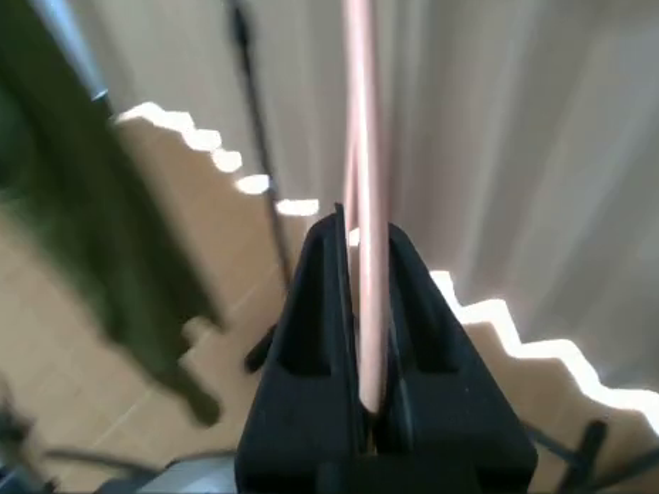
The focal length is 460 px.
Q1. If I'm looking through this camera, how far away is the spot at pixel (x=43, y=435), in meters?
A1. The spot at pixel (x=43, y=435) sits about 1.140 meters away.

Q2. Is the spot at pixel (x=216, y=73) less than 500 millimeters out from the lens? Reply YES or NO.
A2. NO.

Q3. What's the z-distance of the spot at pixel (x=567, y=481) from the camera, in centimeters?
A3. 92.3 centimeters from the camera.

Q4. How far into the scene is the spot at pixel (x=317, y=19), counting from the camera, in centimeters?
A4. Around 80.9 centimeters.

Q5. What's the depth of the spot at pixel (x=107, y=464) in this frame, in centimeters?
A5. About 107.8 centimeters from the camera.

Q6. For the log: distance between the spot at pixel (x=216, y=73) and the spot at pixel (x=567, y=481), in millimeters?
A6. It's about 1186 millimeters.

